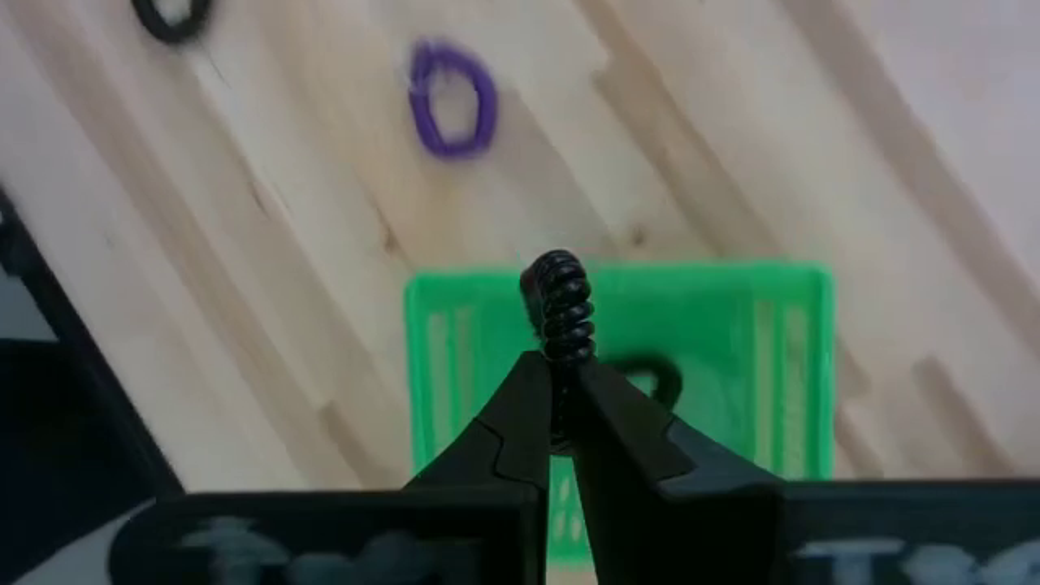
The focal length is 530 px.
**Which horizontal direction in the image must a gripper holding the black spring keychain @ (179,31) go to deliver it to the purple keychain @ (434,57), right or left?**
right

**To increase the gap between the black spring keychain @ (179,31) and the purple keychain @ (434,57) by moving only the black spring keychain @ (179,31), do I sweep it left or right in the image?**
left

